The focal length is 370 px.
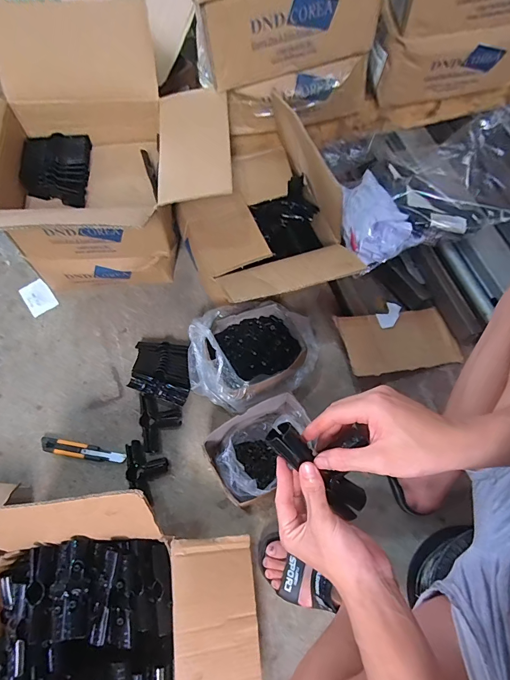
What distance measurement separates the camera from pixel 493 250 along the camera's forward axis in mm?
884

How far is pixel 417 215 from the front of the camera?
85.4 cm

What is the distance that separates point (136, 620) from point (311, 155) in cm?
85.1

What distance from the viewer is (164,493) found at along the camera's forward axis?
0.69 m

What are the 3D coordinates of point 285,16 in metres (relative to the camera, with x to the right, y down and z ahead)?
(0.046, -0.519, 0.732)

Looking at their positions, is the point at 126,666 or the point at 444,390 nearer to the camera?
the point at 126,666

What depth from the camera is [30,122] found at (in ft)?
2.74

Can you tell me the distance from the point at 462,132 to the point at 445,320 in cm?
39.2

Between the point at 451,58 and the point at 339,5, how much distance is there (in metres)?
0.28

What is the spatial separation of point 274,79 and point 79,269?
542 mm

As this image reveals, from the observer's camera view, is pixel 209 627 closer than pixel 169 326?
Yes

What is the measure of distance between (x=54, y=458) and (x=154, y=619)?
40.4 centimetres

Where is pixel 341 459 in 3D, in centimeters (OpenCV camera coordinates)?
(8.4, 12.1, 34.3)

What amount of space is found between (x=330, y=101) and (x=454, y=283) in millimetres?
467

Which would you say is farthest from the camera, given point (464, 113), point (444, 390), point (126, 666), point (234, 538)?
point (464, 113)

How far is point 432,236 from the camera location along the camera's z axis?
0.88m

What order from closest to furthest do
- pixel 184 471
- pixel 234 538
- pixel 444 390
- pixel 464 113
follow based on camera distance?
pixel 234 538 → pixel 184 471 → pixel 444 390 → pixel 464 113

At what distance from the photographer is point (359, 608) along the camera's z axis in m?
0.29

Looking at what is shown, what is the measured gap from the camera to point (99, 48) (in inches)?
29.59

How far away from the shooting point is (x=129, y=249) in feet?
2.62

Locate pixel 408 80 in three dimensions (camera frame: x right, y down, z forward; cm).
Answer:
(31.7, -51.9, 90.2)

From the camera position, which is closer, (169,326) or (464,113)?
(169,326)

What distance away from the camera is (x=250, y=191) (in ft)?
3.04
